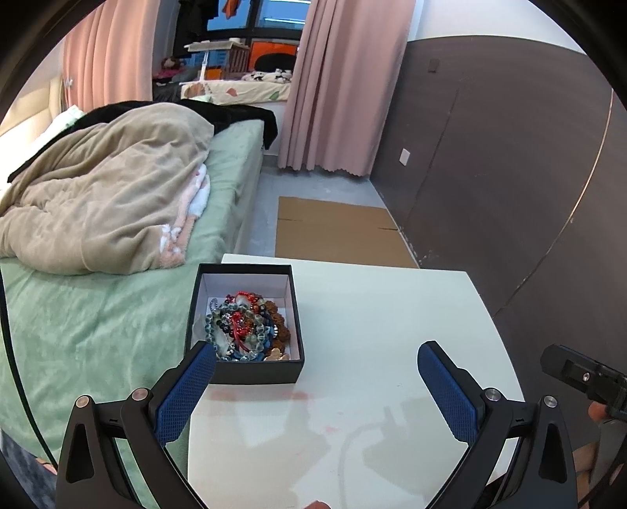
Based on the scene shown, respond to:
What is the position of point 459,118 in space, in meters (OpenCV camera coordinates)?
(0.627, -0.670, 0.752)

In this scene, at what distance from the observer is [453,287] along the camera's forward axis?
376 millimetres

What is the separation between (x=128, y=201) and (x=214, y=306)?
254 mm

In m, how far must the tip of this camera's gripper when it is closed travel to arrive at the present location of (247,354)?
0.107

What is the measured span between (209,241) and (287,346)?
230 millimetres

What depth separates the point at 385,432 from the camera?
204mm

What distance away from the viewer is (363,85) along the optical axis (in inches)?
46.22

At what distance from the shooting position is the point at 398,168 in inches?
51.96

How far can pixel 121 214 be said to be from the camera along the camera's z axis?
0.278 meters

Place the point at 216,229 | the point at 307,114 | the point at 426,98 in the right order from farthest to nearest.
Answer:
the point at 307,114 → the point at 426,98 → the point at 216,229

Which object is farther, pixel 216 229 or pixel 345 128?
pixel 345 128

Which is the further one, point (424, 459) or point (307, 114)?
point (307, 114)

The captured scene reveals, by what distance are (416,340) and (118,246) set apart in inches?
16.93

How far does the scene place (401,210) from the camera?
1.293m

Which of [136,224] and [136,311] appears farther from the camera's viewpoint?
[136,224]

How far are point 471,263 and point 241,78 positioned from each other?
82.21 inches

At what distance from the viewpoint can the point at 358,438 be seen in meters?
0.197

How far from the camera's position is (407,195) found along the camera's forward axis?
1229 millimetres

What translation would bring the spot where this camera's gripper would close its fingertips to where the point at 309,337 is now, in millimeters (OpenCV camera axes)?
(-6, 41, 144)

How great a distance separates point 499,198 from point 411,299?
0.627m

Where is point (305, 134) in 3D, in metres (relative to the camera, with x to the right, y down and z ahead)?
(-0.062, -0.892, 1.382)

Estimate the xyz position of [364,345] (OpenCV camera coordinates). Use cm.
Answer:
(5.9, 8.8, 27.8)

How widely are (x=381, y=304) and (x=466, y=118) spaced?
3.128 ft

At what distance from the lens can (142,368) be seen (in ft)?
0.648

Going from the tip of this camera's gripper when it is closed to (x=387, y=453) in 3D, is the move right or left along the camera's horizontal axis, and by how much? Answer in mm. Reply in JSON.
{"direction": "right", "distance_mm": 74}

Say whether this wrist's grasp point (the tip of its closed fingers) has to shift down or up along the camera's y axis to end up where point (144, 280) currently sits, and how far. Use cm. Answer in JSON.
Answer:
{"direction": "up", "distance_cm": 2.3}

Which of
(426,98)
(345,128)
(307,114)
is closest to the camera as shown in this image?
(426,98)
